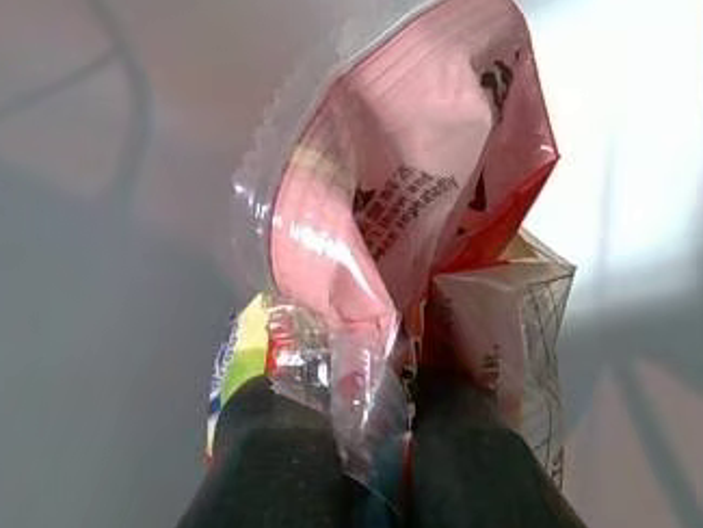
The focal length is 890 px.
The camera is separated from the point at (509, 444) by 2.8 inches.
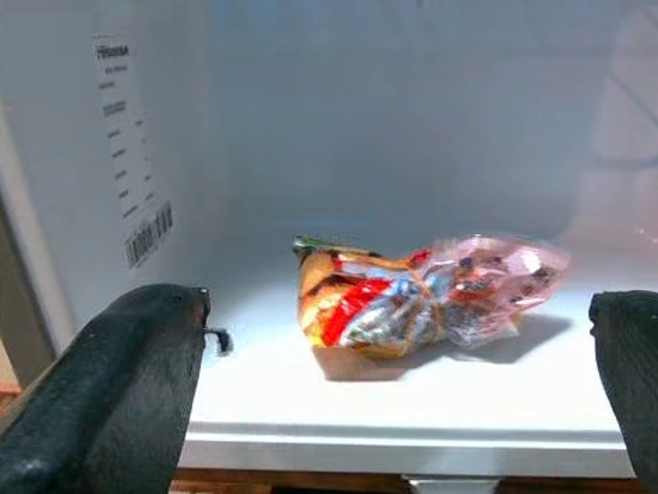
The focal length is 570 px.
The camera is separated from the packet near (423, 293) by 12.1 inches.
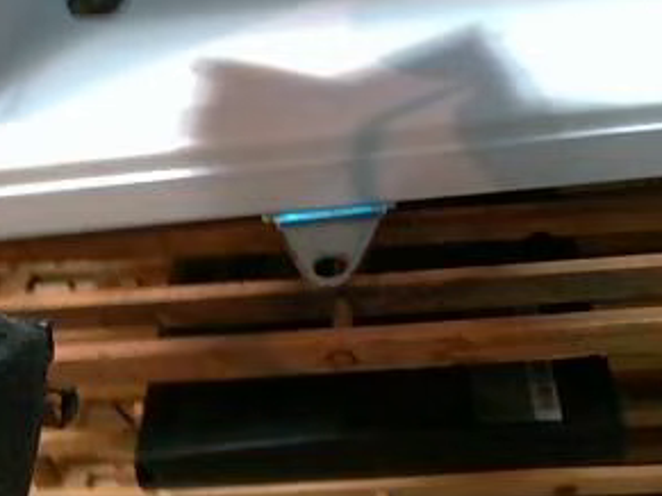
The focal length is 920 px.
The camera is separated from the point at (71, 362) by 13.0 inches.
